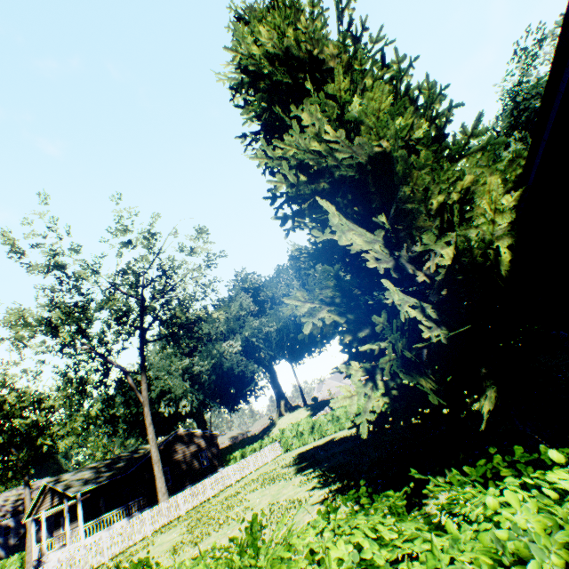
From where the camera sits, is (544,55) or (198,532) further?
(544,55)

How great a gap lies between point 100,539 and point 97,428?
3569 centimetres

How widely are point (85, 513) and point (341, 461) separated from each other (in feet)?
114

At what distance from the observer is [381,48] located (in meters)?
9.38

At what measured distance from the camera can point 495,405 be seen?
18.0 ft

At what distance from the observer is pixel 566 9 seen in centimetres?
217

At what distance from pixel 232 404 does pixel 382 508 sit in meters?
46.9

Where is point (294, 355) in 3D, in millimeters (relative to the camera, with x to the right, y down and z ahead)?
(1986, 13726, 55250)

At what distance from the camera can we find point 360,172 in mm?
7465

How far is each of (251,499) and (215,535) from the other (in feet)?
13.4

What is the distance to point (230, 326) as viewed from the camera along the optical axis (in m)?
48.3

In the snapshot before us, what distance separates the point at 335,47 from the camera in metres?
10.5

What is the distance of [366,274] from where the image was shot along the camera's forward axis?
10.1 m

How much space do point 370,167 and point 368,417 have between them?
21.6ft

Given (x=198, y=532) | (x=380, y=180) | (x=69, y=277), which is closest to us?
(x=380, y=180)

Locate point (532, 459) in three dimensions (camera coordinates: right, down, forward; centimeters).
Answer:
(535, 376, 612)

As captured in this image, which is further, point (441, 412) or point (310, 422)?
point (310, 422)

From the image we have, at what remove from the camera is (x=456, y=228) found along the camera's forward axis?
5.25 metres

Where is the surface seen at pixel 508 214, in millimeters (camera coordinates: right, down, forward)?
(3478, -1086, 4426)

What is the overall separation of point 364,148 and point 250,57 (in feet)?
20.0

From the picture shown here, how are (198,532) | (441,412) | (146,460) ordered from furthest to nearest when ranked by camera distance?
(146,460) → (198,532) → (441,412)

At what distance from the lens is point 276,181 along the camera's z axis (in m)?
9.30

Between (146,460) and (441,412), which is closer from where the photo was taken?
(441,412)
